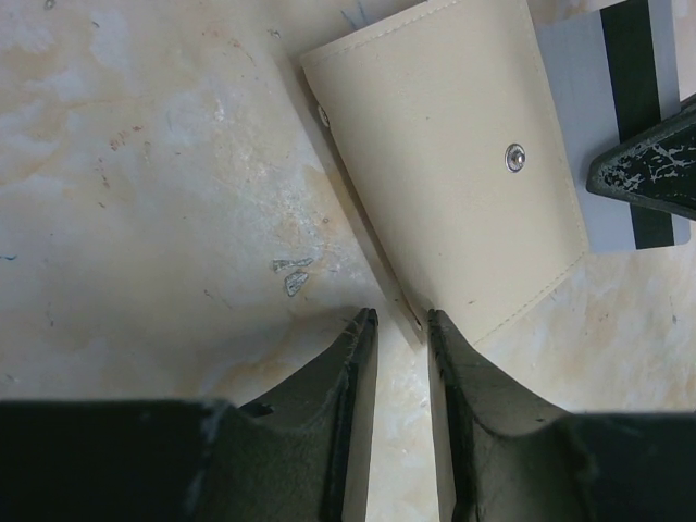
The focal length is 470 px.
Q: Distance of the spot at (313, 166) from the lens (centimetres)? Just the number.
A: 13.8
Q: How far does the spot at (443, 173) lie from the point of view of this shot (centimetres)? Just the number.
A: 13.7
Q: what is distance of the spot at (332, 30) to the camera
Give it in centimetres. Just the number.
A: 13.5
